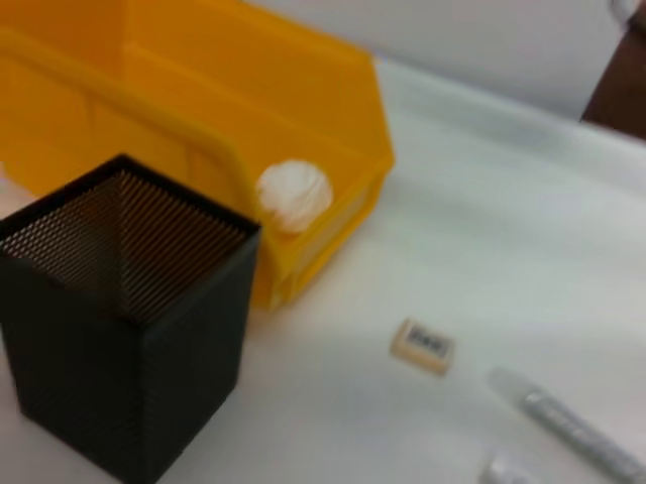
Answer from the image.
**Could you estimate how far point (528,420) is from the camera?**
37.2 cm

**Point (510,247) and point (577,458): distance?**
18.8 cm

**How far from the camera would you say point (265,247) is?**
33.9 cm

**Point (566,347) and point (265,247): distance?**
22.9 cm

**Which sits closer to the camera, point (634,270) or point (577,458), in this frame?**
Point (577,458)

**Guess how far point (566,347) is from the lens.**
42.7 cm

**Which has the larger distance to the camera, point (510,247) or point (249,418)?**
Point (510,247)

